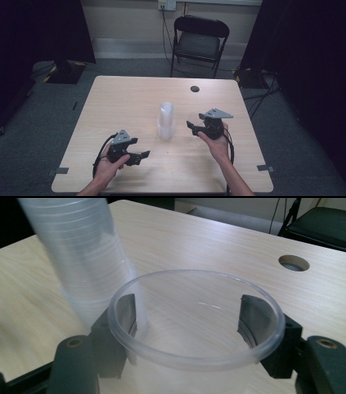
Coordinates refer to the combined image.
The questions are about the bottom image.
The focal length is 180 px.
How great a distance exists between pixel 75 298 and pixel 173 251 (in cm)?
24.4

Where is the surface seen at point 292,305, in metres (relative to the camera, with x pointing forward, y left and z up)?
(0.250, -0.170, -0.014)

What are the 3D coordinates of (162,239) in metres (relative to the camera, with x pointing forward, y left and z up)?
(0.394, 0.024, 0.124)

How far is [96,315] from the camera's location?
160 mm

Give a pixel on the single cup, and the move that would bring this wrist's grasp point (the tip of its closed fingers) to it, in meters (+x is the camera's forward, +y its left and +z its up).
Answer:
[196,361], offset (-0.050, 0.001, -0.017)

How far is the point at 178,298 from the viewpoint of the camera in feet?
0.541

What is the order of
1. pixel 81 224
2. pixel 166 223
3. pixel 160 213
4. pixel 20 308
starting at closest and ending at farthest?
pixel 81 224
pixel 20 308
pixel 166 223
pixel 160 213

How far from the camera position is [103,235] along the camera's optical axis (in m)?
0.130

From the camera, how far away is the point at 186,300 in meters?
0.165

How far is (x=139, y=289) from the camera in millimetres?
134

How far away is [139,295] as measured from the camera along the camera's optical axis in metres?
0.137

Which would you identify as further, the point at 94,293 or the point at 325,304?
the point at 325,304

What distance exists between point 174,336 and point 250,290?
90mm

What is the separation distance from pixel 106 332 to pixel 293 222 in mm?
1092

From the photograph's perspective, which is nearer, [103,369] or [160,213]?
[103,369]

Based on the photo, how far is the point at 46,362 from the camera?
0.209m

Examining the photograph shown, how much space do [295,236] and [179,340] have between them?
924 millimetres

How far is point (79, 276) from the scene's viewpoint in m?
0.135
